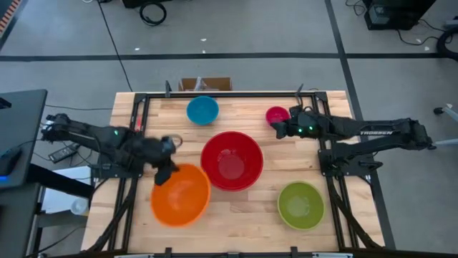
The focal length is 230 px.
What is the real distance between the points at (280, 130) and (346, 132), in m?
0.202
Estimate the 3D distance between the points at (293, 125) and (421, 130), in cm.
39.4
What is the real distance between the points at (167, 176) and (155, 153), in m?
0.094
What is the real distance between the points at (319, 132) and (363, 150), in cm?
22.5
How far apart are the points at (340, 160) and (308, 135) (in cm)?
23.1
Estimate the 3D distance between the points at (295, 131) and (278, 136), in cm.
7.4
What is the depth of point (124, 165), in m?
0.903
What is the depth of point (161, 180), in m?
0.721
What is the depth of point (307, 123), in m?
0.713
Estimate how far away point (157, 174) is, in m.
0.738
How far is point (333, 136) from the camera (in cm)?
72.9
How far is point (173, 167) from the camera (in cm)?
80.8
